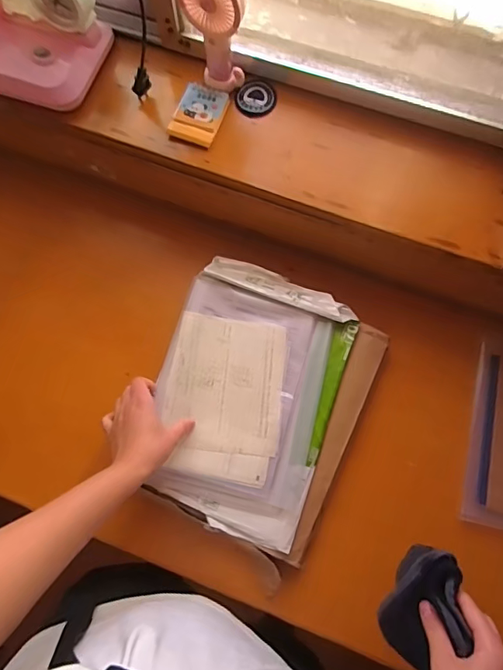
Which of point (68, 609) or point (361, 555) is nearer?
point (361, 555)

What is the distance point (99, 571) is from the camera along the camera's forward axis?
0.76 m

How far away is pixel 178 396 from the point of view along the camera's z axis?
2.024 feet

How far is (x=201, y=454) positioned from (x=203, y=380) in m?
0.10

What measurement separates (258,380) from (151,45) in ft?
1.67

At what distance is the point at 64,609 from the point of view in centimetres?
71.8

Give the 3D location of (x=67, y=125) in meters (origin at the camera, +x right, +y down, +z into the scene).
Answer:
(-0.261, -0.299, 0.655)

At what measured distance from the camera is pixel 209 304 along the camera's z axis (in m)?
0.66

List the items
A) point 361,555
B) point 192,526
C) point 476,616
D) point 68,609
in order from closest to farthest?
point 476,616, point 361,555, point 192,526, point 68,609

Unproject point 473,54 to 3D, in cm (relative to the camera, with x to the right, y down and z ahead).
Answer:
(35.0, -44.2, 72.4)

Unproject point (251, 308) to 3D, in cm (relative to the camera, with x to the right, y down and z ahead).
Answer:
(-0.1, -3.8, 65.6)

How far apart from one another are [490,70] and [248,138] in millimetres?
405

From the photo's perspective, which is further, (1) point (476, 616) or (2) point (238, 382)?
(2) point (238, 382)

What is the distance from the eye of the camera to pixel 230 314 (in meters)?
0.66

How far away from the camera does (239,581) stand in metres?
0.62

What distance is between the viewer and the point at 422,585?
0.46m

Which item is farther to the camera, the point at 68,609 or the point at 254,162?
the point at 68,609

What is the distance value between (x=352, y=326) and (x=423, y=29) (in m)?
0.51

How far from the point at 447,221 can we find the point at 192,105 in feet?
1.26

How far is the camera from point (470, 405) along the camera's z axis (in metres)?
0.64

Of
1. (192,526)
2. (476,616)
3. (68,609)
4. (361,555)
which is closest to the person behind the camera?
(476,616)

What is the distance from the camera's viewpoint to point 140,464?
0.49 meters

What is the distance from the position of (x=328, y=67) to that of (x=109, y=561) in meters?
0.82
